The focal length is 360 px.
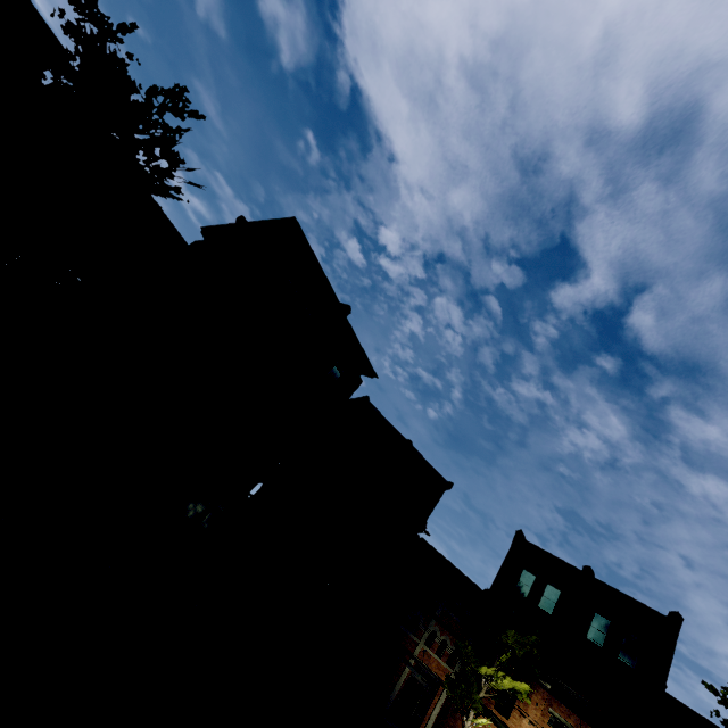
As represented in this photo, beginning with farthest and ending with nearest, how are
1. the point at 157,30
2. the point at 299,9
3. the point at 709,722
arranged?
the point at 299,9 → the point at 157,30 → the point at 709,722

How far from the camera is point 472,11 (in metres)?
77.0

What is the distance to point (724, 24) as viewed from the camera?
76.6m

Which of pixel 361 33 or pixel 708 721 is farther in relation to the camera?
pixel 361 33

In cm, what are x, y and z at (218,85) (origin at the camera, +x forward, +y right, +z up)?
(7169, -2856, 5477)

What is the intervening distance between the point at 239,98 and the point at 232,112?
9.65ft

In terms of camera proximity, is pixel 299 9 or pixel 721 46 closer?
pixel 299 9

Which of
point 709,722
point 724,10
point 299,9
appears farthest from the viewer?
point 724,10

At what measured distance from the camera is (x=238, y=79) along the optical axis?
2857 inches

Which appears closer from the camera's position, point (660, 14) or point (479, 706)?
point (479, 706)

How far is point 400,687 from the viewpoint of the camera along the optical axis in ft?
80.1

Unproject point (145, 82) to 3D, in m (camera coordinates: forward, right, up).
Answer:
(66.19, -39.82, 51.19)

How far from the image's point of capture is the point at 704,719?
20047 millimetres

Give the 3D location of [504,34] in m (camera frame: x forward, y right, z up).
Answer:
(79.69, 30.75, 72.09)

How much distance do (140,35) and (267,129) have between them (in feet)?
80.0

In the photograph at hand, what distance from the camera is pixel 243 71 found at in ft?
237

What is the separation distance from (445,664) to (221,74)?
95927 mm

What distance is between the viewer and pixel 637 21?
78125 millimetres

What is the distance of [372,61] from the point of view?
78.4m

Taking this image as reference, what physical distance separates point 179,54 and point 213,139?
13699mm

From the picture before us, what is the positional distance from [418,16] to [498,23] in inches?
707

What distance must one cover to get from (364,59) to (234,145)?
3329cm

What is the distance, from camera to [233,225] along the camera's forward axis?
72.4 feet
